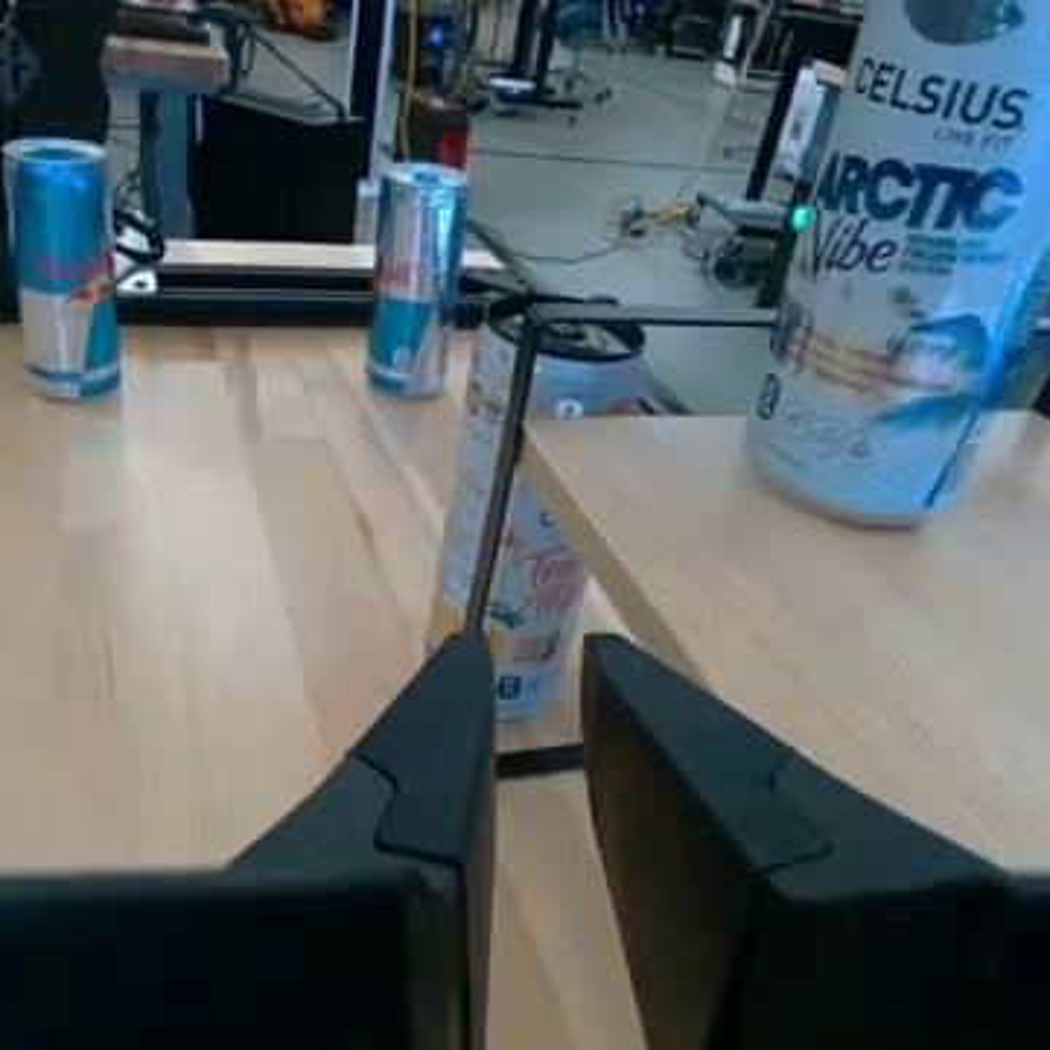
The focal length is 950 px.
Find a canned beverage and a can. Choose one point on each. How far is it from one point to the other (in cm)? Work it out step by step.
Canned beverage: at (51, 164), depth ~ 47.8 cm
Can: at (998, 88), depth ~ 18.4 cm
Gap across the image ~ 32.0 cm
Depth gap = 47.8 - 18.4 = 29.4 cm
Straight-line distance = sqrt(gap across the image**2 + depth gap**2) = sqrt(32.0**2 + 29.4**2) = 43.5 cm
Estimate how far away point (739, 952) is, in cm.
6.3
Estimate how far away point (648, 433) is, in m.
0.273
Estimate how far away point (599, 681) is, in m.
0.094
